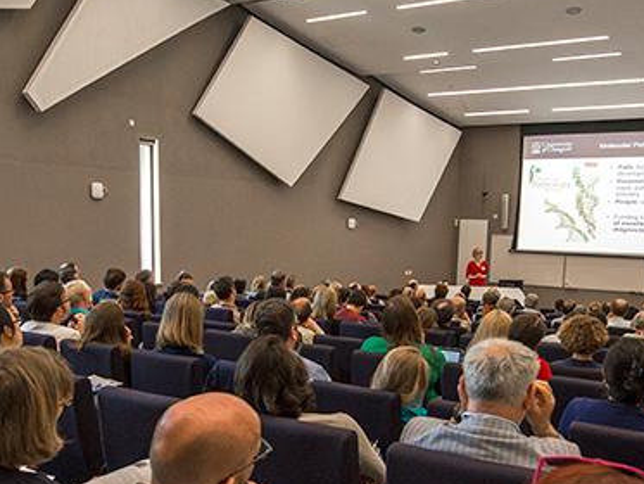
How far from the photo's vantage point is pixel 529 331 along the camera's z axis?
12.6 feet

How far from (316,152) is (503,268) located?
22.3 feet

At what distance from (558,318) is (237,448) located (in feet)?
25.9

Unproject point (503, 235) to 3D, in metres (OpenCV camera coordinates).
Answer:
(4.52, -0.15, 16.14)

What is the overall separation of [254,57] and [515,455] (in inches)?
348

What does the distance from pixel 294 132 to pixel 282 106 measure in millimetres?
537

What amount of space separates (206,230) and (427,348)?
6.40m

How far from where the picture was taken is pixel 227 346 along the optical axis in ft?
14.0

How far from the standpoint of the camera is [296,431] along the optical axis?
201 centimetres

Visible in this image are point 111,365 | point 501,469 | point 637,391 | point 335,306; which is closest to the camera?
point 501,469

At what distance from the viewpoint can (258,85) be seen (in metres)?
10.1

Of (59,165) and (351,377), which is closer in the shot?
(351,377)

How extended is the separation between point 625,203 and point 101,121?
11498 mm

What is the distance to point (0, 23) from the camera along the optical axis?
22.3 ft

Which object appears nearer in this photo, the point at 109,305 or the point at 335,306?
the point at 109,305

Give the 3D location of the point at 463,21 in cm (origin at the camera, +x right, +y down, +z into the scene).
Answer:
(208, -325, 952)

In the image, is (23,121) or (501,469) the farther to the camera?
(23,121)

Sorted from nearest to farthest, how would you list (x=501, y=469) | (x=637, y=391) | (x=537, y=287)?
(x=501, y=469) → (x=637, y=391) → (x=537, y=287)

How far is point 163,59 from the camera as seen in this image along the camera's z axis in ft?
29.1

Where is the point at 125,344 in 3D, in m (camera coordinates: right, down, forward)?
(-1.08, 0.56, 3.47)

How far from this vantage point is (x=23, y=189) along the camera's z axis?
23.5 feet

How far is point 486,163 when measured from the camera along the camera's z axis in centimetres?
1645

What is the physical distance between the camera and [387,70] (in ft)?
40.3
